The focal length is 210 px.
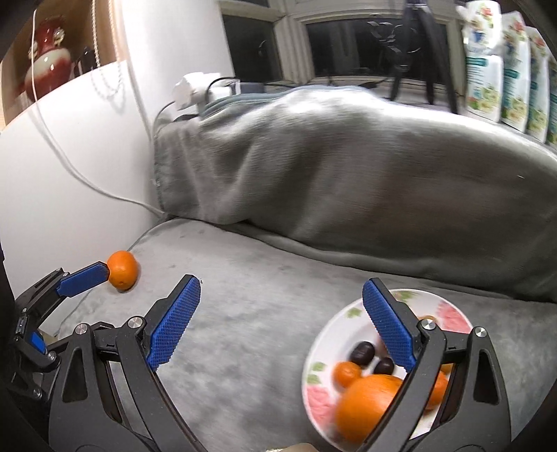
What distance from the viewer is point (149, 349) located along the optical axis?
5.6cm

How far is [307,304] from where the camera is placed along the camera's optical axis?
0.240 meters

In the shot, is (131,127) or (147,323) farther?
(131,127)

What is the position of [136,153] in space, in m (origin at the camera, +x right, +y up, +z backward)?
(-0.305, 0.140, -0.369)

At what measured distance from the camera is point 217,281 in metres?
0.289

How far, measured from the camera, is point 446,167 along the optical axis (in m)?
0.146

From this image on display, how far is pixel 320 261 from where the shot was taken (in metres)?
0.289

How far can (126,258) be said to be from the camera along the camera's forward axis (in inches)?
11.93

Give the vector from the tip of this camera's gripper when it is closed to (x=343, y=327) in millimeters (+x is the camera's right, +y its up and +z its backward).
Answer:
(61, -70, -56)

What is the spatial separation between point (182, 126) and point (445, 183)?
1.263 ft

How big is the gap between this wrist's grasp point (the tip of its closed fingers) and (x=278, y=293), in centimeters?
14.2

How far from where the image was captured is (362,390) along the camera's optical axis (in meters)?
0.110

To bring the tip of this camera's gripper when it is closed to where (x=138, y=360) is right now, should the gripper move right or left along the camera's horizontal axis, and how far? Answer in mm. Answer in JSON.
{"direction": "left", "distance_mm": 47}

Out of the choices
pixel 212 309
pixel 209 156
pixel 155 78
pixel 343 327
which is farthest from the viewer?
pixel 155 78

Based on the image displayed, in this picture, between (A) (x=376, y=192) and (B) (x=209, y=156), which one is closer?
(A) (x=376, y=192)

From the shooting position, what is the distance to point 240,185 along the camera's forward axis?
0.921 feet

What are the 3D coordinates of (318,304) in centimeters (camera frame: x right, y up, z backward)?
(4.5, -10.0, -23.7)

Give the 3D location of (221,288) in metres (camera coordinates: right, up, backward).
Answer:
(-0.080, -0.096, -0.279)

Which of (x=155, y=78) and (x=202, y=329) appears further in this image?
(x=155, y=78)

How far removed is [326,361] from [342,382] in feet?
0.089

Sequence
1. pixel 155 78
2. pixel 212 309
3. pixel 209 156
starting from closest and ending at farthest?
pixel 212 309
pixel 209 156
pixel 155 78

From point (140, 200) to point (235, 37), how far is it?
70.2cm

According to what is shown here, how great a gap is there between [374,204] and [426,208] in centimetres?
5.6

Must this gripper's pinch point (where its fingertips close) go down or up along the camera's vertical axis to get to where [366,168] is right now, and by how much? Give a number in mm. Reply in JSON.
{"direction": "up", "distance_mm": 85}

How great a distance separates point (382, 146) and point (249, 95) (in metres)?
0.177

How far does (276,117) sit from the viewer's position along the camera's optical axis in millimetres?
218

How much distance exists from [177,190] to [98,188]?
175 mm
